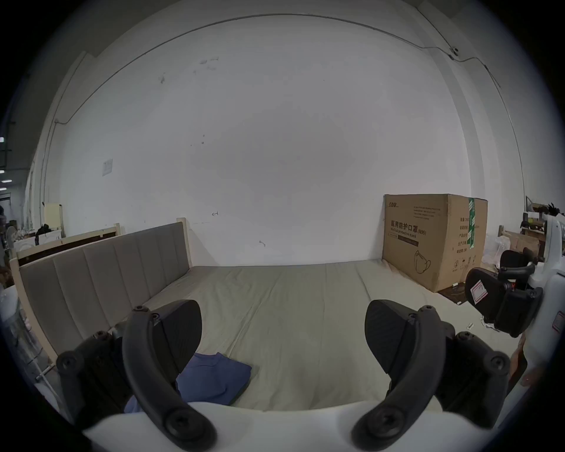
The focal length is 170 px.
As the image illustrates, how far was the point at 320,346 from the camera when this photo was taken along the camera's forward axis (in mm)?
429

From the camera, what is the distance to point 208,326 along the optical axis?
0.52 meters

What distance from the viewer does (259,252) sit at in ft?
3.85

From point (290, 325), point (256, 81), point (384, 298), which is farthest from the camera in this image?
point (256, 81)

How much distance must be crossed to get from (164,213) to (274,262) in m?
0.96

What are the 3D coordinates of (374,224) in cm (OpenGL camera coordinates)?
(69.2, 1.8, -114.4)

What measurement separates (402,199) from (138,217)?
2.06m

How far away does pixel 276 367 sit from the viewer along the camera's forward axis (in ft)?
1.17

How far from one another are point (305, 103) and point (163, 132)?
117.0 centimetres

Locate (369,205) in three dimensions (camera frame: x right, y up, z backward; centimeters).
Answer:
(63.8, 15.9, -112.2)

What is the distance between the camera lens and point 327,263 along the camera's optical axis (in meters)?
1.16

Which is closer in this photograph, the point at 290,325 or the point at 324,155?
the point at 290,325

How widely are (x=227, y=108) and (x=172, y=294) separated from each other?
1.29 metres

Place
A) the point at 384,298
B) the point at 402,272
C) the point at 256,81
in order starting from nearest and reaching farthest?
the point at 384,298, the point at 402,272, the point at 256,81

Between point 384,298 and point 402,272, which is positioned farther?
point 402,272

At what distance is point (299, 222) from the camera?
3.752 ft

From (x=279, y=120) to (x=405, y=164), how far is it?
1042 millimetres

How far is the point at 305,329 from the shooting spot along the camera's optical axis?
517mm

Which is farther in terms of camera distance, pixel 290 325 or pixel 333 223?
pixel 333 223

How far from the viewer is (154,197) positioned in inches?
43.50

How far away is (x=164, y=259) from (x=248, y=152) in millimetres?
885

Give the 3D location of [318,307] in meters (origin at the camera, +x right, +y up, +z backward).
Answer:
(0.151, -0.341, -0.650)

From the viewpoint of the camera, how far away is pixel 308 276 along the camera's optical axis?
3.185 ft
